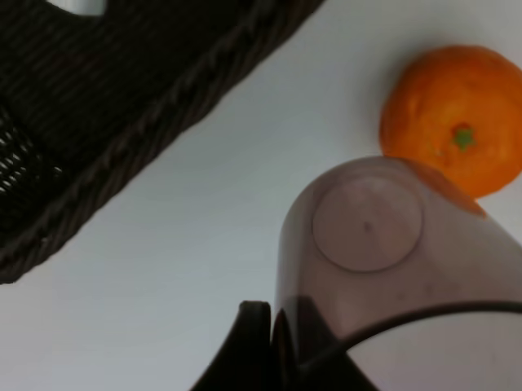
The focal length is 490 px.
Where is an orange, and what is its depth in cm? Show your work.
Position in the image: (452, 118)
Edges: (438, 168), (494, 52)
Size in pixels = sqrt((494 - 438)^2 + (168 - 52)^2) = 129 px
Physical size ≈ 5.7 cm
Distance = focal length * physical size / size in pixels = 490 * 5.7 / 129 = 21.7 cm
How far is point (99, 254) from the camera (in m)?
0.33
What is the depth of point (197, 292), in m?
0.32
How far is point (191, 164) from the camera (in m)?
0.30
